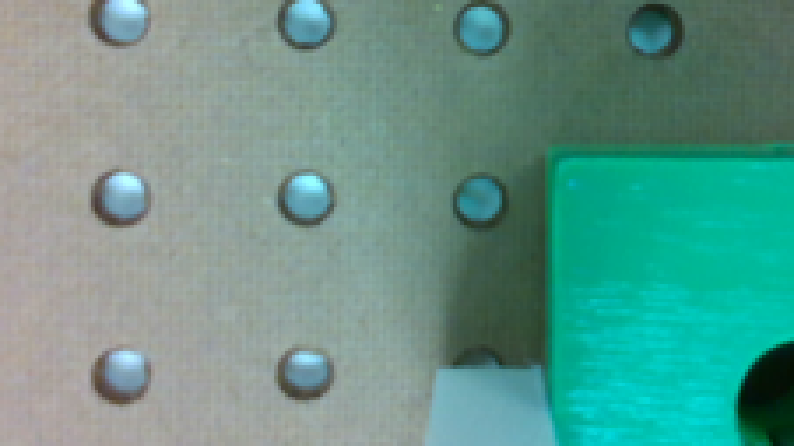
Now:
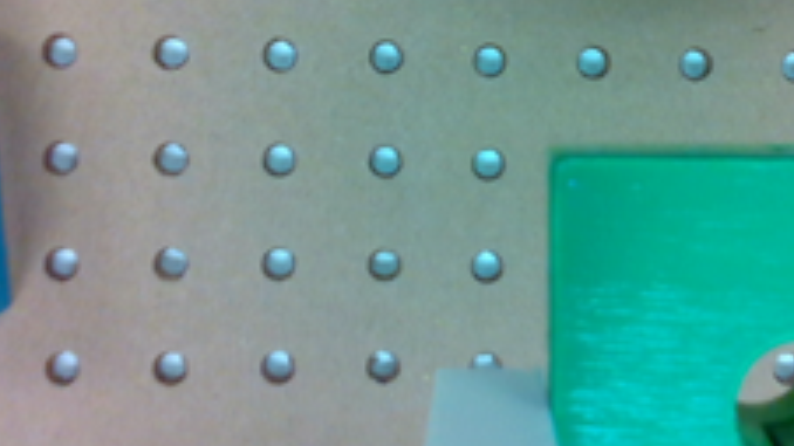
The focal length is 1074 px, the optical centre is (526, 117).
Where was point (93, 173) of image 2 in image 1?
out of view
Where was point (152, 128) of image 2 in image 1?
out of view
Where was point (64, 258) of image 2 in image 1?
out of view
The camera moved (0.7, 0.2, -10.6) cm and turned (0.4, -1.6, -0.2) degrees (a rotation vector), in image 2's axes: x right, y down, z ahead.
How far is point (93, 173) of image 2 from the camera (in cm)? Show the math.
Same point in image 1: out of view, so can't triangulate
Depth ≈ 25.7 cm
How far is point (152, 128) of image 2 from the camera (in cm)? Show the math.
Same point in image 1: out of view, so can't triangulate
Depth ≈ 25.7 cm
